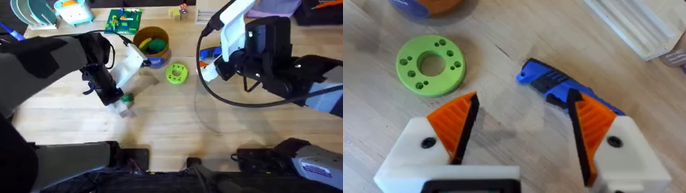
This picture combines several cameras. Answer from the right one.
What's the depth of the screwdriver at column 562, row 89 in this frame? [mm] Answer in JSON.
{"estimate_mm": 277}

Could you estimate how far the spot at column 435, row 84 is from the camera? [mm] Answer in JSON.
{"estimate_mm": 271}

What distance is there between the screwdriver at column 562, row 89 and the spot at column 606, row 38? [mm] Answer in JSON.
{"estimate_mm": 185}

What's farther from the viewpoint: the spot at column 606, row 38 or the green disc at column 431, row 65? Answer in JSON.
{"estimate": "spot at column 606, row 38"}

what depth is the spot at column 345, row 108 at
[mm] Answer in JSON.
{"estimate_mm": 256}

Compute the depth of the spot at column 501, row 99 in camera coordinates. [mm] Answer in JSON.
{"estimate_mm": 306}

Find the depth of the spot at column 640, row 36. [mm] Answer in JSON.
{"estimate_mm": 377}

Would the spot at column 512, row 110 be more than 400 millimeters from the camera in this shot? Answer in JSON.
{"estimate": false}

